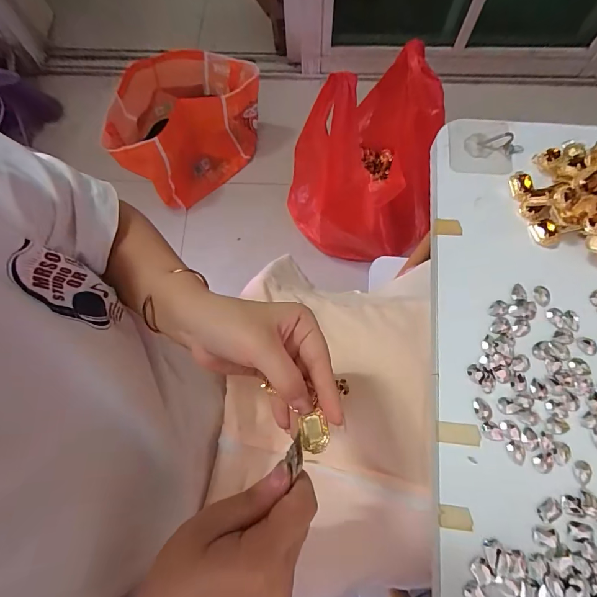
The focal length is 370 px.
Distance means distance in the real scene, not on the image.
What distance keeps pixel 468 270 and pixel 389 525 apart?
0.236 metres

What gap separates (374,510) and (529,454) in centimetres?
13.9

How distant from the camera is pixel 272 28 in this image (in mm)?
1041

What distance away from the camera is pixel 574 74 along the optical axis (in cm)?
97.4

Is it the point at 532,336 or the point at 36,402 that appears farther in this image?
the point at 532,336

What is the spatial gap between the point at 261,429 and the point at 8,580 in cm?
20.9

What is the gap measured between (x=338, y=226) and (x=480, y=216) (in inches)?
17.02

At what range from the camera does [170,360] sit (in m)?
0.351

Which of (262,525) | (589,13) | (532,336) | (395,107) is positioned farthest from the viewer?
(589,13)

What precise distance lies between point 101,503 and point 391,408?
249 millimetres

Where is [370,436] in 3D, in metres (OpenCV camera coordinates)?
(0.070, 0.135, 0.359)

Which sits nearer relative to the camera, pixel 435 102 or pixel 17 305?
pixel 17 305

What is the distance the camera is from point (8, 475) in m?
0.204

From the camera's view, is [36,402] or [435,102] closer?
[36,402]

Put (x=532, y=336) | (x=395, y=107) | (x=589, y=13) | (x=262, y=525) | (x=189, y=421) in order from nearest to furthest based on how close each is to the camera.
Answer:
(x=262, y=525), (x=532, y=336), (x=189, y=421), (x=395, y=107), (x=589, y=13)

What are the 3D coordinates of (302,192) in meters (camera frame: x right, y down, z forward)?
(0.009, -0.234, 0.811)

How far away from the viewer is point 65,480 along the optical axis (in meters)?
0.229

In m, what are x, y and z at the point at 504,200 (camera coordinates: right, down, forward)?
(0.189, -0.090, 0.338)

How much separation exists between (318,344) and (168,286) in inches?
4.80

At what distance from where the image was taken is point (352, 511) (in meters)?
0.338

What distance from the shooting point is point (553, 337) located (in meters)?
0.303

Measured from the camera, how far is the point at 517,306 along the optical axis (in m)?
0.311

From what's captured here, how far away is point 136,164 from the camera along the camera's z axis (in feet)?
2.567
